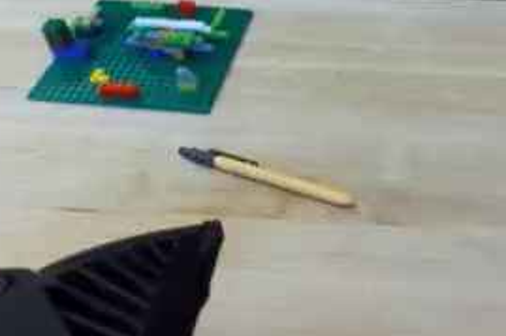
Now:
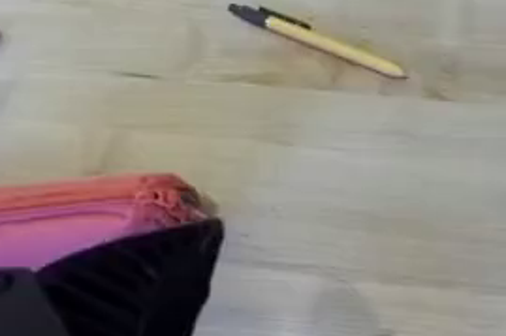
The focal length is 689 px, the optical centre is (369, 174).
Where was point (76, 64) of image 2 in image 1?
[15, 201]
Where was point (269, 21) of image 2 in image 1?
[218, 160]
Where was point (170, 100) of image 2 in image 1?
[110, 230]
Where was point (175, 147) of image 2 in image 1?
hidden
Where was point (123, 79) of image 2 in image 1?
[62, 213]
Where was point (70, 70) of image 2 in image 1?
[8, 206]
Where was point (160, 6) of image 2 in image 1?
[111, 152]
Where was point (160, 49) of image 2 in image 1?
[106, 187]
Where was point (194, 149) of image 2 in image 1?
hidden
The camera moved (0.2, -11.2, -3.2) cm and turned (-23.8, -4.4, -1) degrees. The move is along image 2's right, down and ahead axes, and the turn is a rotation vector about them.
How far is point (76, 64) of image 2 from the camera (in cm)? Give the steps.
In image 1: (15, 201)
Lens distortion: small
With the camera's turn undone = (15, 201) rotated by (23.8, 4.4, 1) degrees = (59, -100)
Parallax in y = -100 - 64 = -164 px
Pixels from centre = -100 - 174 = -274 px
Depth = (focal length × move down - pixels from centre × move ahead) / parallax = (689 × (-11.2) - (-274) × (-3.2)) / (-164) = (-7716.8 - 876.8) / (-164) = -8593.6 / (-164) = 52.4 cm
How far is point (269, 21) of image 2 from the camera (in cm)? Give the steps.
In image 1: (218, 160)
Lens distortion: small
With the camera's turn undone = (218, 160) rotated by (23.8, 4.4, 1) degrees = (264, -147)
Parallax in y = -147 - 21 = -168 px
Pixels from centre = -147 - 174 = -321 px
Depth = (focal length × move down - pixels from centre × move ahead) / parallax = (689 × (-11.2) - (-321) × (-3.2)) / (-168) = (-7716.8 - 1027.2) / (-168) = -8744 / (-168) = 52.0 cm
